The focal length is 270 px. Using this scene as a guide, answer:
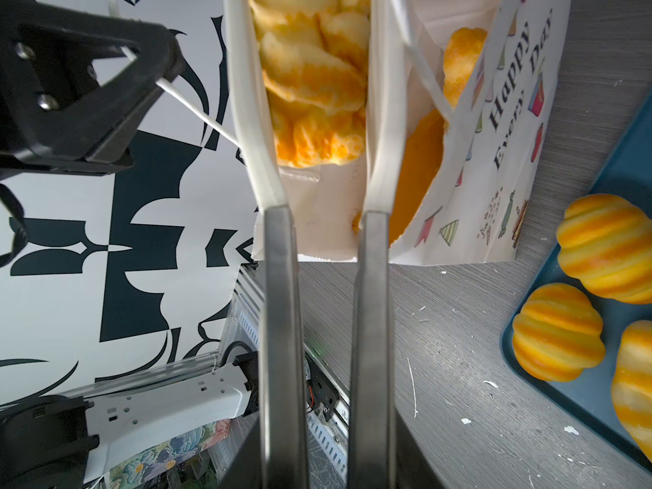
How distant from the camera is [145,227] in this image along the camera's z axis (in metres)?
0.553

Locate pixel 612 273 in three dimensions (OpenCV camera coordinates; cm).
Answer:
(23.5, 2.2, 22.1)

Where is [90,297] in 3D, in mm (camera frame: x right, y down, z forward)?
(-462, 97, 543)

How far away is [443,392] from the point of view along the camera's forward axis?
1.201 ft

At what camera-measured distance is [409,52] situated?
77mm

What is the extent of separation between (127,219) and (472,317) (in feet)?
1.991

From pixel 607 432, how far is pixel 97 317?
0.801m

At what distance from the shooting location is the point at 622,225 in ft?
0.716

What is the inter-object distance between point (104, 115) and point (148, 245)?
1.667 ft

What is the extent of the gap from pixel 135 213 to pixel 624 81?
705 mm

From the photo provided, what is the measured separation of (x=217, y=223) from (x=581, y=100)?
2.110 ft

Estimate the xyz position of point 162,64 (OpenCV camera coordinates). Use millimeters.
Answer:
(-81, -84, 139)

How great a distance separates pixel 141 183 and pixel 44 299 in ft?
0.848

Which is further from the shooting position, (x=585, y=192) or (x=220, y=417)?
(x=220, y=417)

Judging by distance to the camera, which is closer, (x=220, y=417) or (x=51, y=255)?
(x=220, y=417)

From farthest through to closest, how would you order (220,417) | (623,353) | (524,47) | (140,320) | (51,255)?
(140,320)
(51,255)
(220,417)
(623,353)
(524,47)

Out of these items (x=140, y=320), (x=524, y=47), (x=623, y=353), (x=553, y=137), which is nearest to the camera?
(x=524, y=47)

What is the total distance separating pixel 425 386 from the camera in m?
0.383

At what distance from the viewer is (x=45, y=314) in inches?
20.00

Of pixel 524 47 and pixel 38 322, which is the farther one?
pixel 38 322

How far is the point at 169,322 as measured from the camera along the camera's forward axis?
0.682 metres

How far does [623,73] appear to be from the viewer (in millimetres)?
253

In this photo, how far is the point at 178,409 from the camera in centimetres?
34.9
